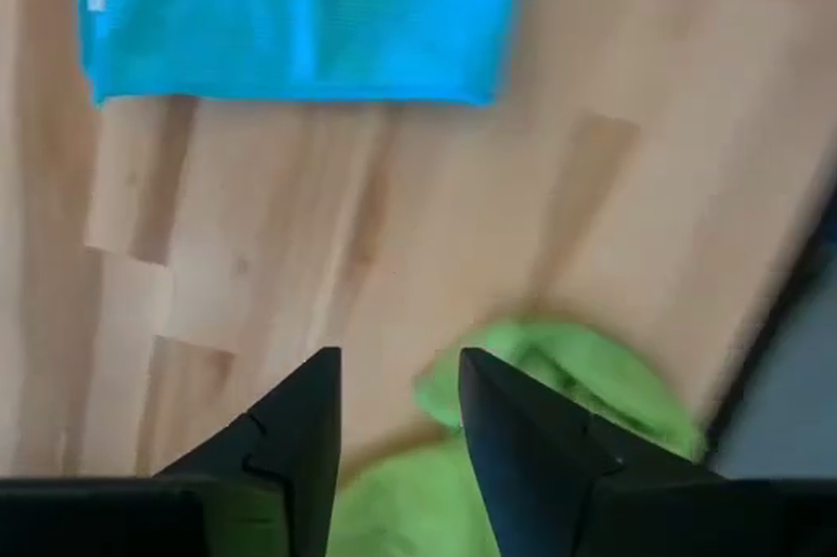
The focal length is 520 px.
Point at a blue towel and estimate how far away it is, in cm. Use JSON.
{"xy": [234, 44], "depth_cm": 23.9}
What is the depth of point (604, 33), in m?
0.24
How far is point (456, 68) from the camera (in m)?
0.24
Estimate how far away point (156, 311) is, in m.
0.28
